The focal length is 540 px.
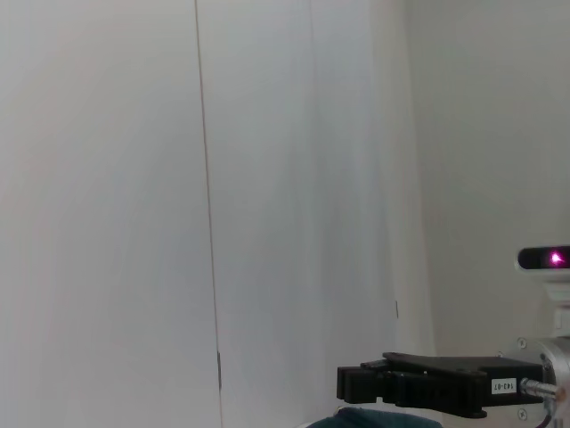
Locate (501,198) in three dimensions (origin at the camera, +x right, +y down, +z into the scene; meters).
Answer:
(0.621, -0.051, 1.526)

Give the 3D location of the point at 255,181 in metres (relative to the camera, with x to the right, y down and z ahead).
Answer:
(-0.034, -0.050, 0.776)

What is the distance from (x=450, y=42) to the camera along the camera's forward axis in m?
1.603

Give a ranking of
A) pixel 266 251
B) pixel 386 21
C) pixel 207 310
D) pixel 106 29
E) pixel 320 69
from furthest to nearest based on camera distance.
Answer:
pixel 386 21 > pixel 320 69 > pixel 266 251 > pixel 207 310 > pixel 106 29

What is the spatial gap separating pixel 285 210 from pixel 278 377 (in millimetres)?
250

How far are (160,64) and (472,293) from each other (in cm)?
122.0

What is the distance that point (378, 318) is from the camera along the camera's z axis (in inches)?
46.36

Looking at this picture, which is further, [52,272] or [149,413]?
[149,413]

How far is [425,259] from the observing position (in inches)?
62.19

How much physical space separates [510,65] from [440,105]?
0.693 ft

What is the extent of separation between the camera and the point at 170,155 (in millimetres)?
618

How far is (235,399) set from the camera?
687 mm

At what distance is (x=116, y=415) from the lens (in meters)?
0.515

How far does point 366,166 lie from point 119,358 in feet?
2.638

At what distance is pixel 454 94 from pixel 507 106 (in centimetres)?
14.9

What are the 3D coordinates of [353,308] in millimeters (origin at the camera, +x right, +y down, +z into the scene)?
(143, 179, 1053)

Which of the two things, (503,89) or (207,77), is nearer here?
(207,77)

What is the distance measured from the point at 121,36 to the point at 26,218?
22.6 centimetres

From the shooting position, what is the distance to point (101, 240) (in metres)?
0.517

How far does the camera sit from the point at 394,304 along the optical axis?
4.229ft

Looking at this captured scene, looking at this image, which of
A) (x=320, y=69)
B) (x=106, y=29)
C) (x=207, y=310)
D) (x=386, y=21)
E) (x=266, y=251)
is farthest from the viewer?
(x=386, y=21)

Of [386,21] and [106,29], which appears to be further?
[386,21]

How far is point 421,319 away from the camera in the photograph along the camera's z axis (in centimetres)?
148.5
